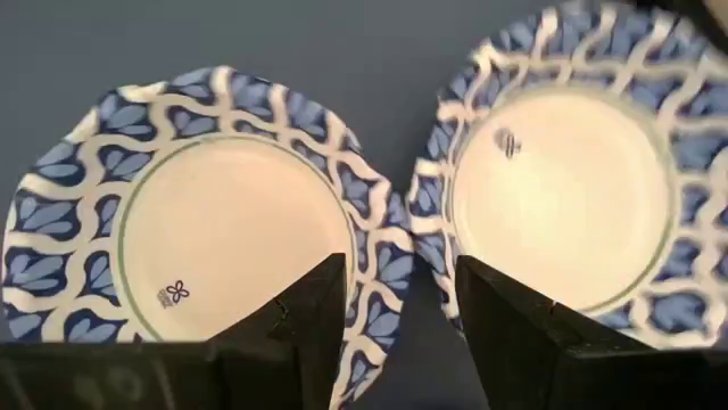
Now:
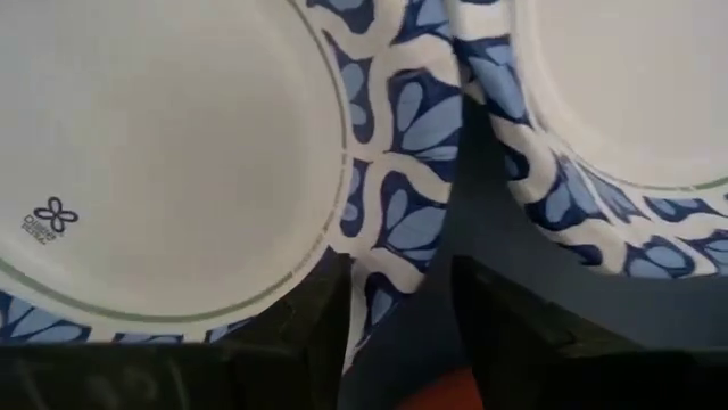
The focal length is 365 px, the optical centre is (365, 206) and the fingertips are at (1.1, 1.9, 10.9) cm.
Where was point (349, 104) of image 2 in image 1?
[357, 250]
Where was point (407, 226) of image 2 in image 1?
[379, 322]
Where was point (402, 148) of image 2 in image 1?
[380, 279]
